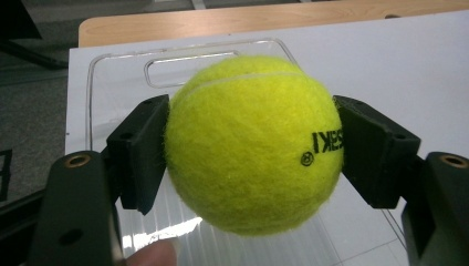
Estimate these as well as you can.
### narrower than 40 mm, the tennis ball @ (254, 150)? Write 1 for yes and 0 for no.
0

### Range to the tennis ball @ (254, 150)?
Roughly 0.075 m.

